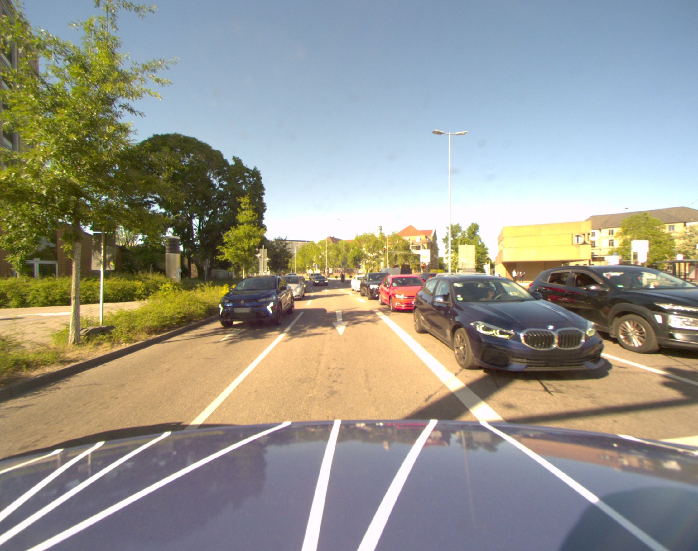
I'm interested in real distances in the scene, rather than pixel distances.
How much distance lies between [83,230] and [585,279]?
1043 centimetres

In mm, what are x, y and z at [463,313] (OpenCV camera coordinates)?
(1926, 650, 4861)

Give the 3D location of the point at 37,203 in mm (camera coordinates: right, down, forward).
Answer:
(-5383, -1243, 4702)

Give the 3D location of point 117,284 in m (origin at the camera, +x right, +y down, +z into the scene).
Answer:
(-13.08, 0.52, 15.49)

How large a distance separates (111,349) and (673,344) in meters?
10.4

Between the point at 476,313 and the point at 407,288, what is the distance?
21.4ft

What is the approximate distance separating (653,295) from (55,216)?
11684mm

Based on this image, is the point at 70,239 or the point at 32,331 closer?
the point at 32,331

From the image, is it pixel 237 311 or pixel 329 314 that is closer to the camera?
pixel 237 311

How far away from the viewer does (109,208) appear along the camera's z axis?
5.46 meters

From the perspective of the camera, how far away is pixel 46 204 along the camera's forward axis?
492 centimetres

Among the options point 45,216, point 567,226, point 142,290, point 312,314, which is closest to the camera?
point 45,216

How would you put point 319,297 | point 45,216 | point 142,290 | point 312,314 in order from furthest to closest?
point 319,297 > point 142,290 > point 312,314 > point 45,216

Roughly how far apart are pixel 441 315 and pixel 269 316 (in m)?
4.98

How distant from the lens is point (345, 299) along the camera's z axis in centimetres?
1866

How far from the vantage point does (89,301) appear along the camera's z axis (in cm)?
1392

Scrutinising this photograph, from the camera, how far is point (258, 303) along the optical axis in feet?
26.2

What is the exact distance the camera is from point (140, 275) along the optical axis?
17.7m

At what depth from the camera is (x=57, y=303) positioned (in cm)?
1309

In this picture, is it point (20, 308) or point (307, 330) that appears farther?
point (20, 308)

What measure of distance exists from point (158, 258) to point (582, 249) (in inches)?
1794

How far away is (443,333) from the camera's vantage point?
204 inches

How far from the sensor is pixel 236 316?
7.88m
